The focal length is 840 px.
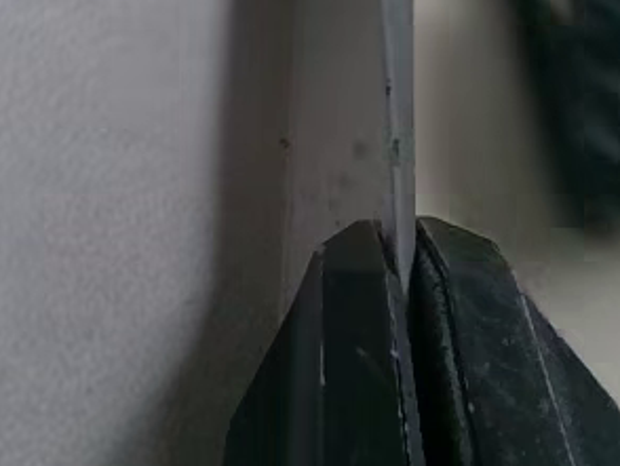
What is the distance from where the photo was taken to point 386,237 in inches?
3.31

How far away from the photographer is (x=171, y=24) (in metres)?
0.12

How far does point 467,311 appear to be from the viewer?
7.0 centimetres

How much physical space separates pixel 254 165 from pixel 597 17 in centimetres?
7.8

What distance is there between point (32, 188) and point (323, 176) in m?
0.04

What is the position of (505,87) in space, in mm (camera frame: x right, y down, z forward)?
(38, -29, 160)

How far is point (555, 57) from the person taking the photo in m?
0.15

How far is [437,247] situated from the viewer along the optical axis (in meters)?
0.08

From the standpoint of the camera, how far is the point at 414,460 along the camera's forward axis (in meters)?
0.06

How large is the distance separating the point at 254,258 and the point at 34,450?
3.6cm

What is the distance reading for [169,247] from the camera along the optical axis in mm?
105

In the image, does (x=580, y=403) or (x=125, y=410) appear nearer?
(x=580, y=403)

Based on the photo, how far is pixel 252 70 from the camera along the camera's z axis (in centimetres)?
12.7

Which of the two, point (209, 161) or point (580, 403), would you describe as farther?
point (209, 161)

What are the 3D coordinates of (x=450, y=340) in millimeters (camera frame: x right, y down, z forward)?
(11, 9, 68)

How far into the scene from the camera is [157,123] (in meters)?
0.11

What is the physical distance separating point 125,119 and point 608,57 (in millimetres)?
91

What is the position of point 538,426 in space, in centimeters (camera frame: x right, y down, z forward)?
(1.7, 1.4, 6.2)
